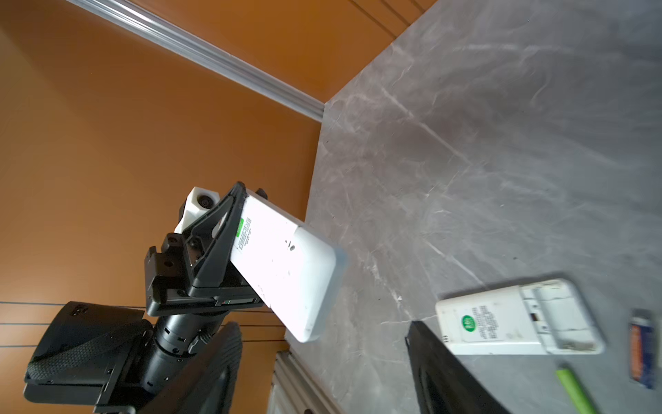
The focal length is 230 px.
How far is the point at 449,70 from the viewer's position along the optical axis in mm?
372

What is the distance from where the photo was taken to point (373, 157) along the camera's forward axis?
19.41 inches

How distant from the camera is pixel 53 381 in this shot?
180 mm

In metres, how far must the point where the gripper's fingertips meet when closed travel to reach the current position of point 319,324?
0.037

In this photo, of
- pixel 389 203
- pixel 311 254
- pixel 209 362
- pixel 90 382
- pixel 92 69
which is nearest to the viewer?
pixel 209 362

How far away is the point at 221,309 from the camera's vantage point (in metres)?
0.204

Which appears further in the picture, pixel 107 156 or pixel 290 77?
pixel 290 77

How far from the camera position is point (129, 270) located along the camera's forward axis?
0.535 m

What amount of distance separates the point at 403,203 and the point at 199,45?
0.652m

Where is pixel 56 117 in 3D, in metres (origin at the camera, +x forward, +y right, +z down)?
(0.493, -0.568, -0.165)

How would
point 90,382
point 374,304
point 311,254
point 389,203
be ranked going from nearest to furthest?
point 311,254 < point 90,382 < point 374,304 < point 389,203

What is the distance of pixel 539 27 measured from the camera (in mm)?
273

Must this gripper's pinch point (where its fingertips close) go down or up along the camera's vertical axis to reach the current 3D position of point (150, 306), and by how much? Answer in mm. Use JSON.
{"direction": "down", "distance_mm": 22}

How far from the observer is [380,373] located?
0.353m

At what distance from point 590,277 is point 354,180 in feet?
1.271

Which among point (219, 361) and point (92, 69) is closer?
point (219, 361)

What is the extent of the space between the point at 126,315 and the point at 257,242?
0.160 meters

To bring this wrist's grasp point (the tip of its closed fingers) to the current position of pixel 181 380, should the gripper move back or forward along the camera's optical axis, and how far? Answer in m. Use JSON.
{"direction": "back", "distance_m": 0.029}

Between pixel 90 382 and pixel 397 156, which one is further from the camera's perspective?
pixel 397 156

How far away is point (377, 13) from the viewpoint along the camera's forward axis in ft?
1.575

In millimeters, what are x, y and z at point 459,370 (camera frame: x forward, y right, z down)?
(66, 39, 45)

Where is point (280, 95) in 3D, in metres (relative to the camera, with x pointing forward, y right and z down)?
(0.736, -0.135, -0.310)

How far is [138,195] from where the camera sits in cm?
55.4

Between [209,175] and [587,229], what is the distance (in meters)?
0.694

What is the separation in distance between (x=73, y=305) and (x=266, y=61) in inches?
25.55

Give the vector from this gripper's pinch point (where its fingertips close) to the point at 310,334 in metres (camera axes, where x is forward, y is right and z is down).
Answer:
(0.033, -0.006, 0.018)

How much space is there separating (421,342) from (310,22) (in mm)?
615
